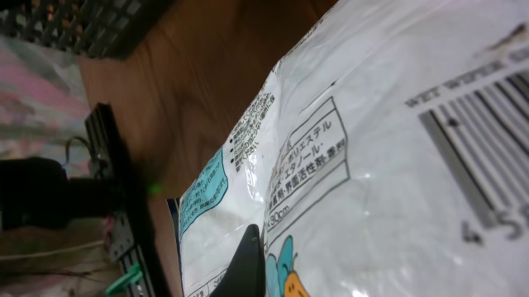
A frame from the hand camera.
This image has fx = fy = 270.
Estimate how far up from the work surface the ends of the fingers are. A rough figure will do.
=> approx. 19 cm
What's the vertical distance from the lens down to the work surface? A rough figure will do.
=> approx. 27 cm
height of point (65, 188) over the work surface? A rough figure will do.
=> approx. 10 cm
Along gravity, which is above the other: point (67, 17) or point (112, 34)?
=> point (67, 17)
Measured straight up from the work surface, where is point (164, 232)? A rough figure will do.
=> approx. 0 cm
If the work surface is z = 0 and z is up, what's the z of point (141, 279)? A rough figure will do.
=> approx. 2 cm
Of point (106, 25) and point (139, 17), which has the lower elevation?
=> point (139, 17)
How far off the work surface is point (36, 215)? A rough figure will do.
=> approx. 13 cm
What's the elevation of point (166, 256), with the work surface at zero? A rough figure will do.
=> approx. 0 cm
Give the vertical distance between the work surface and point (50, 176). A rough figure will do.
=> approx. 12 cm
